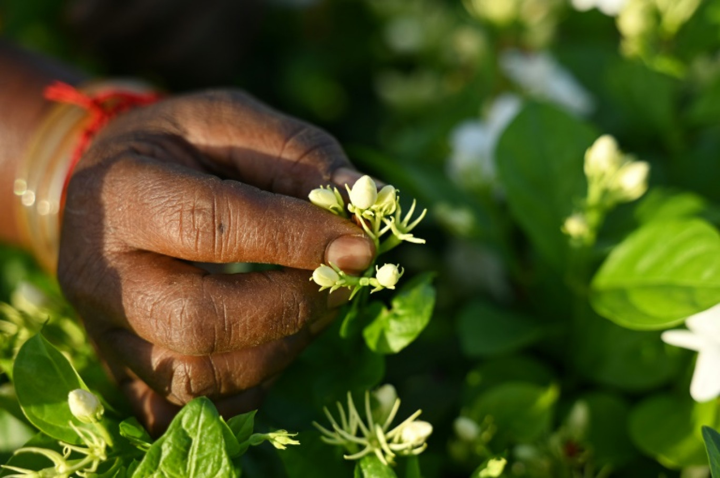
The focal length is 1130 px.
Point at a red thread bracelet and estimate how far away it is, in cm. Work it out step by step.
Location: (96, 113)
Edge pixels: (60, 201), (157, 93)
Span in the image = sqrt((157 - 60)**2 + (201 - 93)**2) = 145 px
Actual span ~ 4.6 cm
Depth = focal length * actual span / span in the image = 1130 * 4.6 / 145 = 35.8 cm
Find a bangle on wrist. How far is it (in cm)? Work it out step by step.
Location: (64, 156)
Edge pixels: (22, 239), (103, 82)
Span in the image = sqrt((103 - 22)**2 + (239 - 82)**2) = 177 px
Actual span ~ 5.6 cm
Depth = focal length * actual span / span in the image = 1130 * 5.6 / 177 = 35.8 cm
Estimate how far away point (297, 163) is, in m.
0.302
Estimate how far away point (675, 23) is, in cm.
40.9
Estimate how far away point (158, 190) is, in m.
0.287
